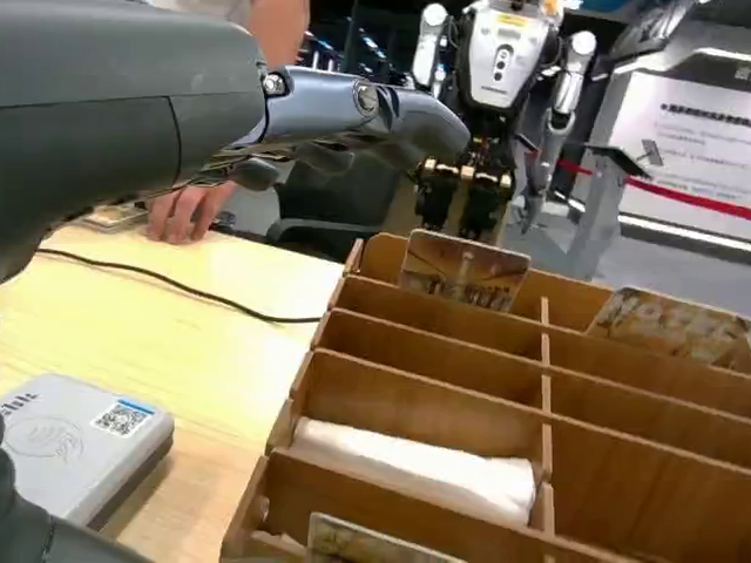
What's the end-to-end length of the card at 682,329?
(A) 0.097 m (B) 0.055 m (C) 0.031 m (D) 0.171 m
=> (B) 0.055 m
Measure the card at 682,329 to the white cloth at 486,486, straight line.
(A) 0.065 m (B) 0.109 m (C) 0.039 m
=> (B) 0.109 m
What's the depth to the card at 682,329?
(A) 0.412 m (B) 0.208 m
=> (B) 0.208 m
